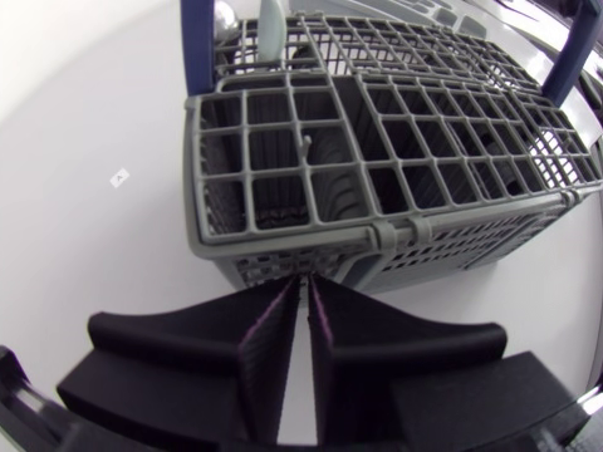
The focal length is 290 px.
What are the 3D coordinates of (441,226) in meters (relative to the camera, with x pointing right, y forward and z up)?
(0.051, 0.095, -0.001)

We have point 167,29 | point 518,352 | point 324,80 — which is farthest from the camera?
point 167,29

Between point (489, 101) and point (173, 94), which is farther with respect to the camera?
point (173, 94)

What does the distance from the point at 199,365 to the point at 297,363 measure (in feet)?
0.477

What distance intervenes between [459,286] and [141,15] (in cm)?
69.7

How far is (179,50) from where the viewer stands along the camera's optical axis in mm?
323

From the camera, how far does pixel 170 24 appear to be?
372 mm

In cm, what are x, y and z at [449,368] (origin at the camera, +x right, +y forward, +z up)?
(2.3, 3.7, -2.3)

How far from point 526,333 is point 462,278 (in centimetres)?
8.5

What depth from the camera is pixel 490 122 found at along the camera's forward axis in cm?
11.1

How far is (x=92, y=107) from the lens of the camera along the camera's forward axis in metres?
0.269

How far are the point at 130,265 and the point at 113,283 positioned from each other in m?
0.020

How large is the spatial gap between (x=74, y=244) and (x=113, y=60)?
31.8 centimetres

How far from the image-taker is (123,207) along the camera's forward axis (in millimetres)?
209

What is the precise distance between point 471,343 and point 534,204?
10.7 cm

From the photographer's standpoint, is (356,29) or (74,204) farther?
(74,204)

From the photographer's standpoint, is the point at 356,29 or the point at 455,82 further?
the point at 356,29

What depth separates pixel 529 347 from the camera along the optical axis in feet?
0.546

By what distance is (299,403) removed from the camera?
154mm

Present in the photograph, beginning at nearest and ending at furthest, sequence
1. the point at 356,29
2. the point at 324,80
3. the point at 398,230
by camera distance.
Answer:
the point at 398,230 → the point at 324,80 → the point at 356,29

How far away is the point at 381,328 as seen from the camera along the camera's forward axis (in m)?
0.051

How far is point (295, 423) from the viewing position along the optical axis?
5.83 inches

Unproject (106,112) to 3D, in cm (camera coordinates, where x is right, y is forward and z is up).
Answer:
(-23.7, 26.4, 13.1)
